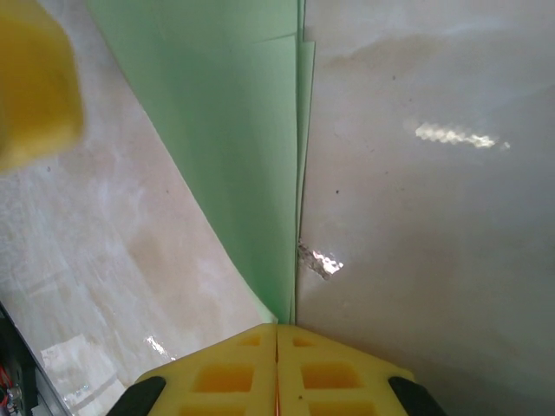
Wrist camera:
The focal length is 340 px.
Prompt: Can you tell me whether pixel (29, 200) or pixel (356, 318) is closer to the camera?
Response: pixel (356, 318)

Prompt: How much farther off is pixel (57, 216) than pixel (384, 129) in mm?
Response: 126mm

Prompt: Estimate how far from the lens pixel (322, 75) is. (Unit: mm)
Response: 73mm

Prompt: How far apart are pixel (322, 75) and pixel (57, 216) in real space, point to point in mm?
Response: 183mm

